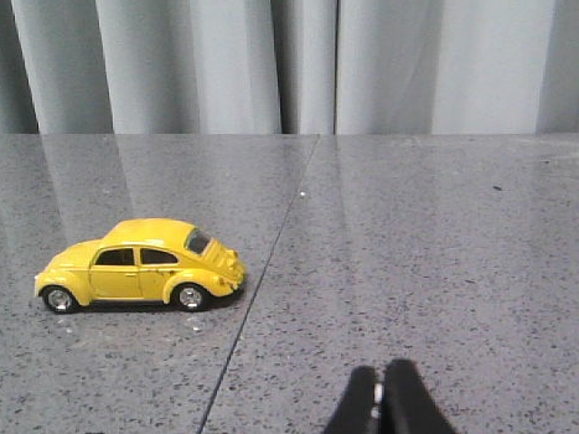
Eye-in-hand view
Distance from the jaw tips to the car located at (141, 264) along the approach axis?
Approx. 19.6 centimeters.
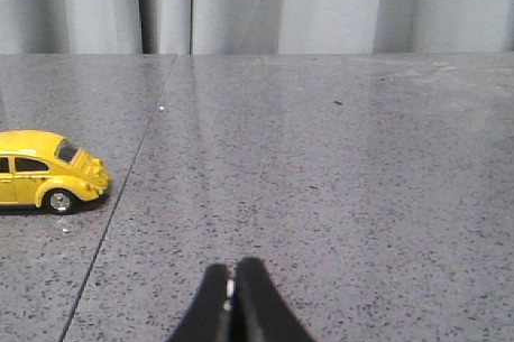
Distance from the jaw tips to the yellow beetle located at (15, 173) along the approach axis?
Approx. 19.6 centimeters.
